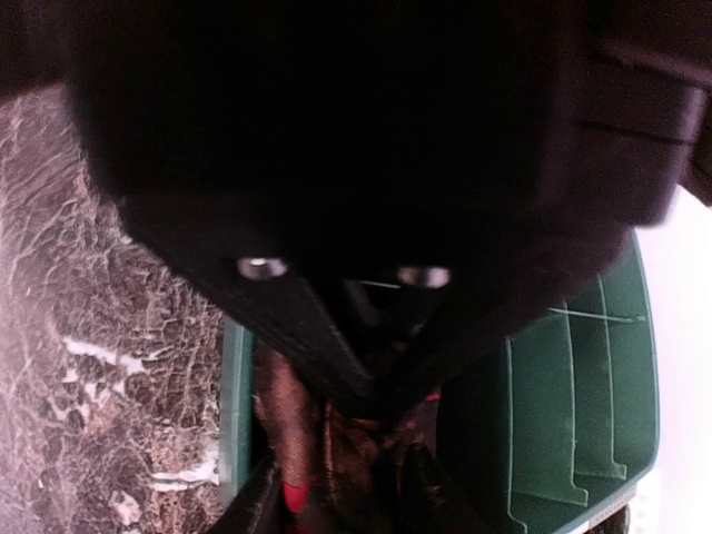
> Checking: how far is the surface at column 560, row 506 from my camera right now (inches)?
6.2 inches
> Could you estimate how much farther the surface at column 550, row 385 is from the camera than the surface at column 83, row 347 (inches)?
2.2 inches
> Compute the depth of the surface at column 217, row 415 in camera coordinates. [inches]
6.3 inches
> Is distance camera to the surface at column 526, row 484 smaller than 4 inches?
Nope
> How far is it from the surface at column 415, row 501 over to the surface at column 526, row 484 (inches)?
6.5 inches
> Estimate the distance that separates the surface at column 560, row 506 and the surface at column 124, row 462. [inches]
8.7 inches
